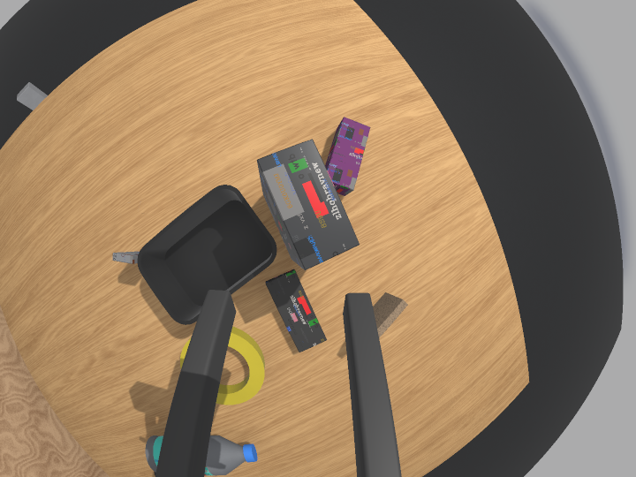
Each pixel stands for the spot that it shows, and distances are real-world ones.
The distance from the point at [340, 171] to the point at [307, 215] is 13.3cm.
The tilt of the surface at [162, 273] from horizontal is 90°.
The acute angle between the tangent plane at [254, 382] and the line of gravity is 90°.
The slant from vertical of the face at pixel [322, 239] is 90°.
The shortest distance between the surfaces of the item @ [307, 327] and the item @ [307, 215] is 1.3cm.
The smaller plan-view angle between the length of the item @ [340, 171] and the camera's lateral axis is 73°.
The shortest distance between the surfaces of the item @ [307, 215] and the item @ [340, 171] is 2.4cm.
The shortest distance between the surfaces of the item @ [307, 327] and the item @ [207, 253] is 1.7cm.
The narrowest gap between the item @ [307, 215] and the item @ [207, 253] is 1.1cm.
